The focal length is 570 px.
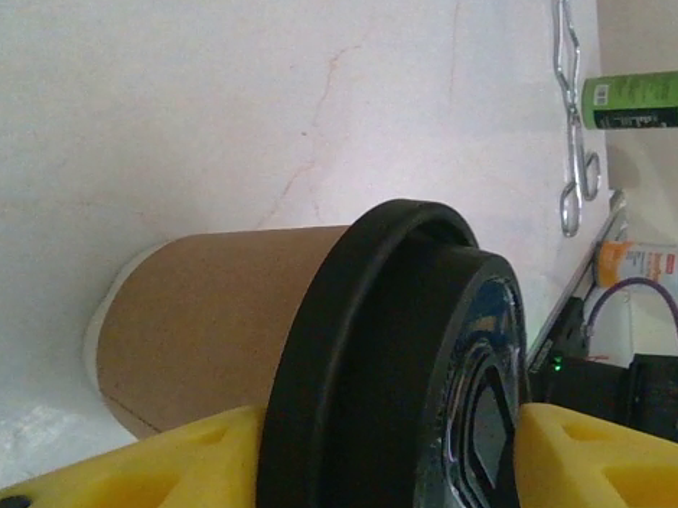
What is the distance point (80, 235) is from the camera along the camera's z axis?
16.5cm

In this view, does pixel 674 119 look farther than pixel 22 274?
Yes

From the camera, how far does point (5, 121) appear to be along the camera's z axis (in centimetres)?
14.7

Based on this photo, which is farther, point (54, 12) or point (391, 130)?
point (391, 130)

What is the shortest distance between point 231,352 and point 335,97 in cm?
14.8

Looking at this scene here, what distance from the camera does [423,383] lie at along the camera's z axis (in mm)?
87

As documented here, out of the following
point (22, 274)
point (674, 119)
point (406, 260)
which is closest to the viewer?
point (406, 260)

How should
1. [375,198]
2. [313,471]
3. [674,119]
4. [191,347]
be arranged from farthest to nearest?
[674,119]
[375,198]
[191,347]
[313,471]

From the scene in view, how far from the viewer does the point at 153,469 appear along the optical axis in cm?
7.5

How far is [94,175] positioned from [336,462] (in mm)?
118

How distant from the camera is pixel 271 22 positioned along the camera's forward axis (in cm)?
21.1

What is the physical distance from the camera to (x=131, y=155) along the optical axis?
17.4cm

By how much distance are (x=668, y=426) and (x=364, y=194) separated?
28.2 centimetres

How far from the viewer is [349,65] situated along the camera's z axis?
24.7 centimetres

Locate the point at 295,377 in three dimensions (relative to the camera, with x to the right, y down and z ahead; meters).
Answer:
(-0.006, 0.019, 0.088)

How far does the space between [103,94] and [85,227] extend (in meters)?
0.04

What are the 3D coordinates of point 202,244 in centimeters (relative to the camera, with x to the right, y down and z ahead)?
(-3.8, -0.3, 16.5)

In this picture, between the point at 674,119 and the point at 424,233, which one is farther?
the point at 674,119

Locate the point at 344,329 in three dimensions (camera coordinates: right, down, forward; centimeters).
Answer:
(0.1, 1.2, 9.1)

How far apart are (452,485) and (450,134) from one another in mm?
252

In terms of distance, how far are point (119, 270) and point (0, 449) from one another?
5.4 cm

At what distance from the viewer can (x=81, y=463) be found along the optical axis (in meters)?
0.08

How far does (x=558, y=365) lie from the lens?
0.45 metres
